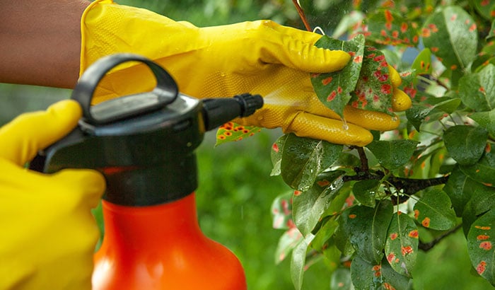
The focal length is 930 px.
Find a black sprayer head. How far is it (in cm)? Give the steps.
Position in the image: (141, 136)
Edges: (32, 162), (261, 105)
Size in pixels = √((261 − 32)² + (162 − 105)²) = 236 px
Real size ≈ 19.1 cm
Distance from the camera = focal length × real size / size in pixels = 930 × 19.1 / 236 = 75.3 cm
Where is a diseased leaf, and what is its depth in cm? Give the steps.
Position in the image: (341, 78)
Edges: (329, 108), (357, 35)
Size in pixels = √((357 − 329)² + (108 − 35)²) = 78 px
Real size ≈ 7.7 cm
Distance from the camera = focal length × real size / size in pixels = 930 × 7.7 / 78 = 91.8 cm
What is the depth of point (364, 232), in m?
0.982
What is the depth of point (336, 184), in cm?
100.7
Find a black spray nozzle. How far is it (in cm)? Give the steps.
Position in the image: (229, 109)
Edges: (204, 117), (262, 99)
Size in pixels = √((262 − 204)² + (117 − 99)²) = 61 px
Real size ≈ 5.3 cm
Distance from the camera = focal length × real size / size in pixels = 930 × 5.3 / 61 = 80.8 cm
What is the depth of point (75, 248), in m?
0.728
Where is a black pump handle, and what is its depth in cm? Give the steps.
Position in the image: (127, 101)
Edges: (71, 97), (177, 87)
Size in pixels = √((177 − 71)² + (97 − 87)²) = 106 px
Real size ≈ 8.6 cm
Distance from the camera = focal length × real size / size in pixels = 930 × 8.6 / 106 = 75.5 cm
